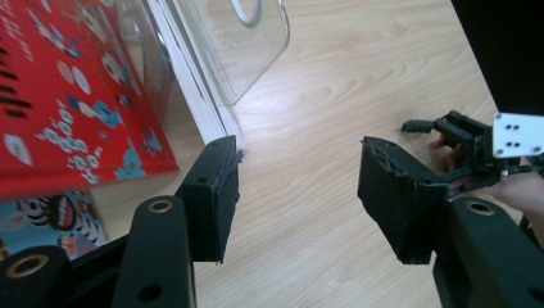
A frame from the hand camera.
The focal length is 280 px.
closer one (the point at 335,57, the point at 372,163) = the point at 372,163
the point at 72,195 depth (from camera) = 22.0 cm
the point at 275,84/the point at 380,208 farther from lens = the point at 275,84
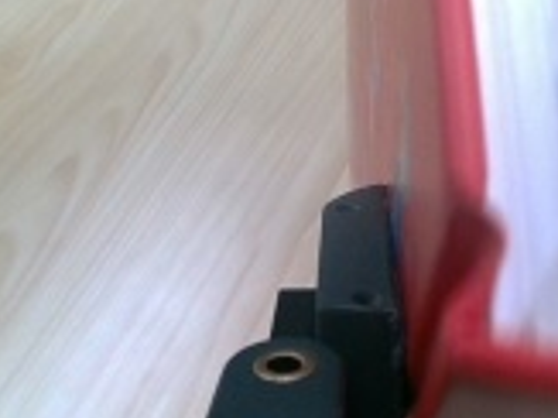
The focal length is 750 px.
closer one (the point at 309,121, the point at 498,323) = the point at 498,323
the red book at 528,87 depth (from camera) = 5.8 cm
the point at 193,395/the point at 104,166 farther from lens = the point at 104,166
